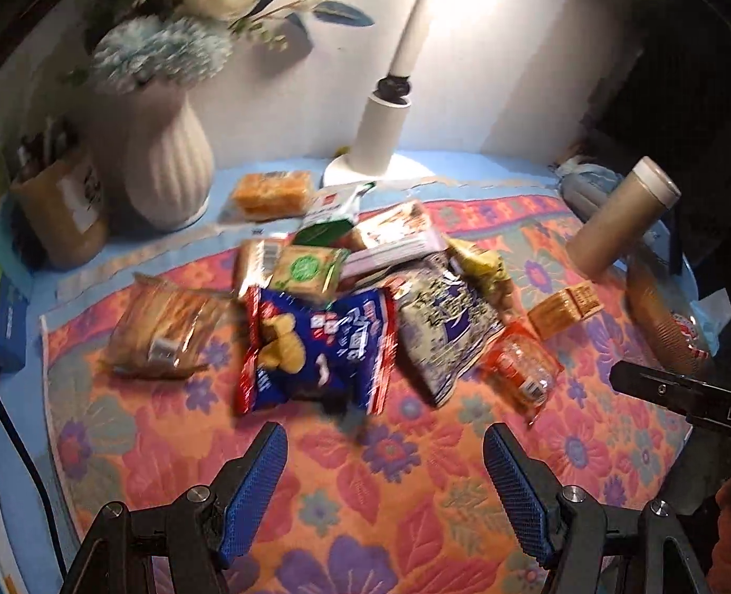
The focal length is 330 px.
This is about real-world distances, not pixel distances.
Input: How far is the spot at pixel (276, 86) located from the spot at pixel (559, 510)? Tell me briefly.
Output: Straight line: 410 millimetres.
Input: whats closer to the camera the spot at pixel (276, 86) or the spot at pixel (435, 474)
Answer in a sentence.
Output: The spot at pixel (435, 474) is closer to the camera.
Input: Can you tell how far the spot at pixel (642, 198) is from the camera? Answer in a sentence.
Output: I'd say 275 millimetres.
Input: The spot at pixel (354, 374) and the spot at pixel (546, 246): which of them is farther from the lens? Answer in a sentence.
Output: The farther one is the spot at pixel (546, 246).
